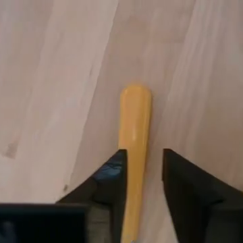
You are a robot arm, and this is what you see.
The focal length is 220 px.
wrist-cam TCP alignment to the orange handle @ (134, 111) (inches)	0.1 left and 0.7 up
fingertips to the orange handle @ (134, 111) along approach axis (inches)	1.0
